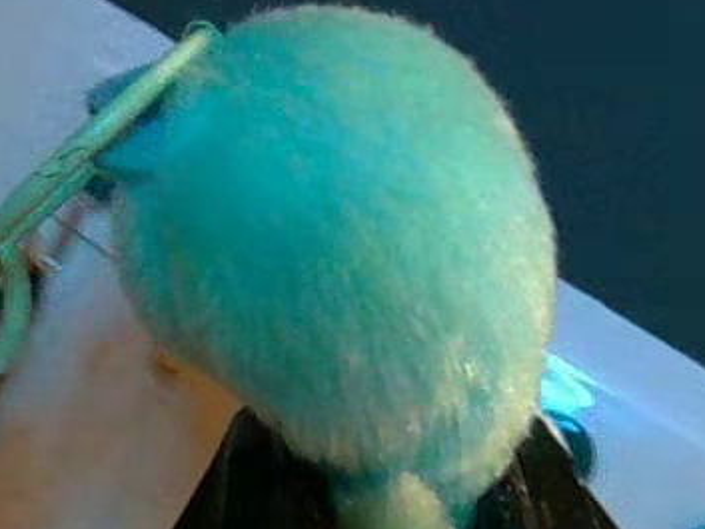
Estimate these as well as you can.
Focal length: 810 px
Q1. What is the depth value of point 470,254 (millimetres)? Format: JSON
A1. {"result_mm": 71}

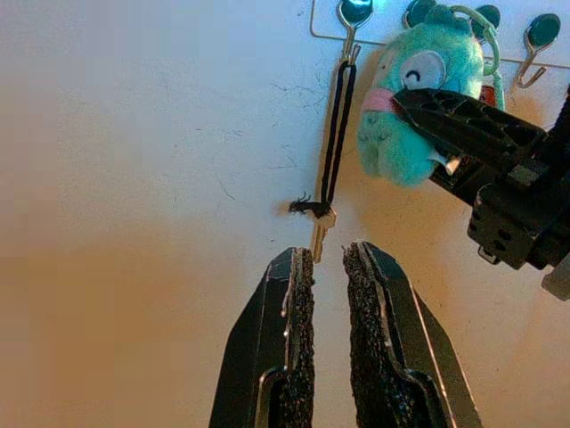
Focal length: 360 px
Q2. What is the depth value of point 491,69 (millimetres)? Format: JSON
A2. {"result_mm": 211}

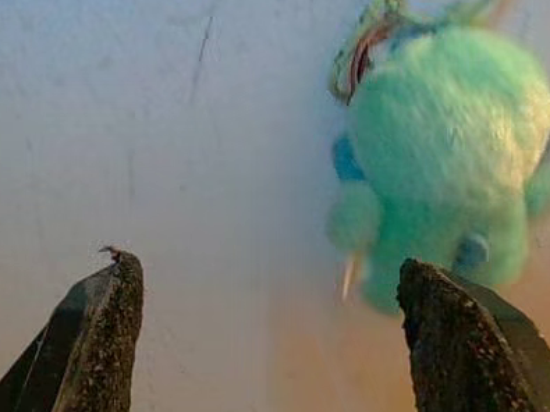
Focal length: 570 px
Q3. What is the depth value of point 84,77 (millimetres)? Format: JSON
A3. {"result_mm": 227}

